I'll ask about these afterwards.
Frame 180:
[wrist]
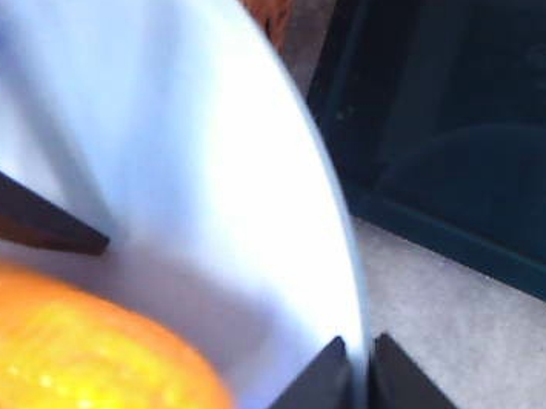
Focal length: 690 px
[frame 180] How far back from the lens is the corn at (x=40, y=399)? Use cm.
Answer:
13.7 centimeters
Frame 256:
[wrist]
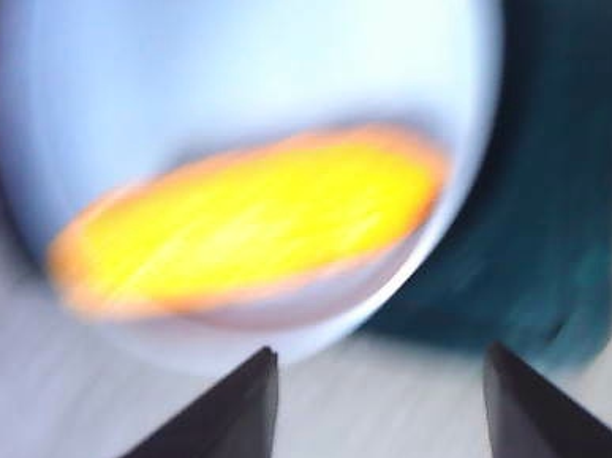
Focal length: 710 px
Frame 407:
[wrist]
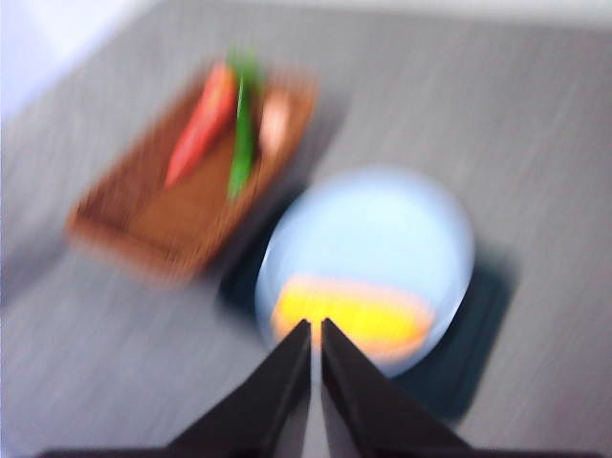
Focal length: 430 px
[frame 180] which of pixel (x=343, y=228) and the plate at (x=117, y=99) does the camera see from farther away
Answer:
the plate at (x=117, y=99)
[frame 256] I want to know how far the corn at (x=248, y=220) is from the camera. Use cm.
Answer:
21.9 centimeters
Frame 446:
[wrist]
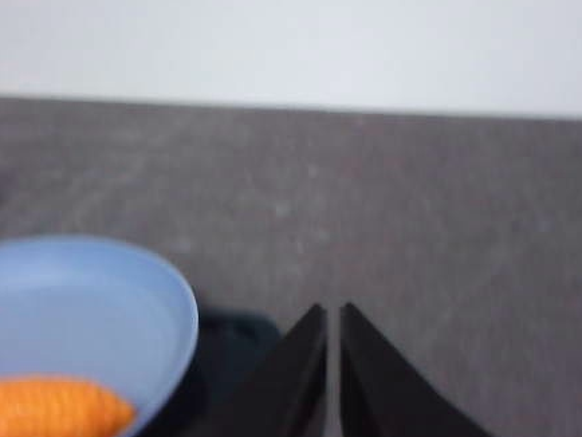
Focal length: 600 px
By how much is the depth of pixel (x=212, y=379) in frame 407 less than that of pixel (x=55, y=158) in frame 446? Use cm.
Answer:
19.1 centimeters
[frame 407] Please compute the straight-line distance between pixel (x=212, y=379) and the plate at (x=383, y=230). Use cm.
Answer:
22.8 centimeters
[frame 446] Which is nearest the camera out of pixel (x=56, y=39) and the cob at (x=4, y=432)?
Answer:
the cob at (x=4, y=432)
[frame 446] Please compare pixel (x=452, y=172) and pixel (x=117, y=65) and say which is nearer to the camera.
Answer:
pixel (x=452, y=172)
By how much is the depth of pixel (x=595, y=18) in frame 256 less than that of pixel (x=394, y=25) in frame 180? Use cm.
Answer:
6.3 centimeters
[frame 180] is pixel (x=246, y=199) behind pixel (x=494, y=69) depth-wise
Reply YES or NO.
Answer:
NO
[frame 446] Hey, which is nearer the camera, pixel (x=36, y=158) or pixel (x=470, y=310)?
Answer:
pixel (x=470, y=310)
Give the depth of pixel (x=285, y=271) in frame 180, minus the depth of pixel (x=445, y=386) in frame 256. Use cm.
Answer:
-10.0 centimeters
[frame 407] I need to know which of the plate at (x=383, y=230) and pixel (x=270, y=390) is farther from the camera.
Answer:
the plate at (x=383, y=230)
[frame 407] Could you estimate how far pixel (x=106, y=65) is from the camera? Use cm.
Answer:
82.1 centimeters
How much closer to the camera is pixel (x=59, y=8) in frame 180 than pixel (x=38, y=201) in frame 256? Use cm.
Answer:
12.4 centimeters
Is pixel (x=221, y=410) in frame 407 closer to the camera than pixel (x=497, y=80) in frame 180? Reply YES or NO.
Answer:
YES
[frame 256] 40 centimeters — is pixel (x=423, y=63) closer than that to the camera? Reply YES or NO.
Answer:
YES
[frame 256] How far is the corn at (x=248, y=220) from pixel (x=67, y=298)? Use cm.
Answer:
14.4 centimeters
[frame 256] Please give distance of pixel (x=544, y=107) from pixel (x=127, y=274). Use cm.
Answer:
14.2 centimeters
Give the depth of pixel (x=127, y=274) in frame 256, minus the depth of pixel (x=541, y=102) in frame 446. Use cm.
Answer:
-44.6 centimeters
